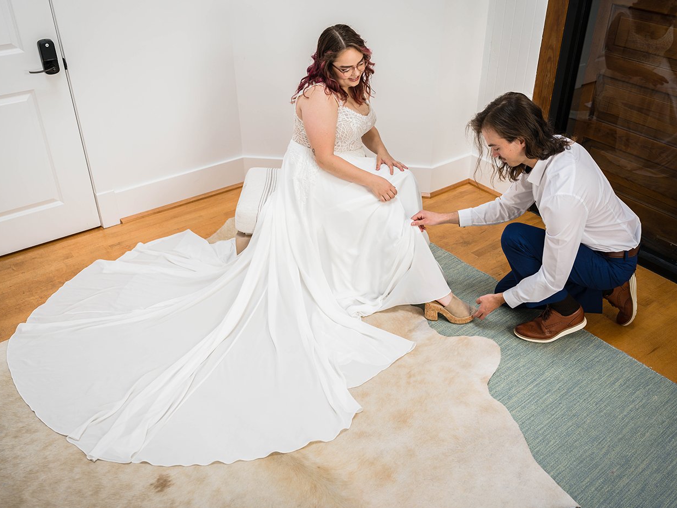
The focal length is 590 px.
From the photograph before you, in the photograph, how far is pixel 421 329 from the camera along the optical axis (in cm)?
269

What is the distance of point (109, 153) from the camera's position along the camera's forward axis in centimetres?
343

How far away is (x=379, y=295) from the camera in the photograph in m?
2.77

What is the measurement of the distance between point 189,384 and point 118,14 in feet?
6.82

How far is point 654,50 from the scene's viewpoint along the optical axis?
2.86 meters

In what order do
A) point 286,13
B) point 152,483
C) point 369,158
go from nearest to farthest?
1. point 152,483
2. point 369,158
3. point 286,13

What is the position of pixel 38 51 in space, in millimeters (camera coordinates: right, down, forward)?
(-1516, -1022, 3000)

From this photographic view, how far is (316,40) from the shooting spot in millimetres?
3482

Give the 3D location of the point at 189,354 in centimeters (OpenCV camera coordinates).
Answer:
(-60, 40, 239)

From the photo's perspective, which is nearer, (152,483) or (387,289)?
(152,483)

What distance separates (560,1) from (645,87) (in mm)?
640

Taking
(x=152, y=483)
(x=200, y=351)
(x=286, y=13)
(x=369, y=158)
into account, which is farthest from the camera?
(x=286, y=13)

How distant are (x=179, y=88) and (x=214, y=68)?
0.25 m

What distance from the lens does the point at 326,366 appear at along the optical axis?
237cm

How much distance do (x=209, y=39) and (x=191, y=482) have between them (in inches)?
101

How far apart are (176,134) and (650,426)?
2.93 m

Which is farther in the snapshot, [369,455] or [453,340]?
[453,340]

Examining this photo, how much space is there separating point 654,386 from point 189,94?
2903 millimetres

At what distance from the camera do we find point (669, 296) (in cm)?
295

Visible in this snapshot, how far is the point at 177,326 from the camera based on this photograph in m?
2.57

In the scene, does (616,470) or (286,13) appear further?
(286,13)

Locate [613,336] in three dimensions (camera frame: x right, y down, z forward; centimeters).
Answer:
(126, 38, 272)

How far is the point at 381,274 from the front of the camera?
273 centimetres
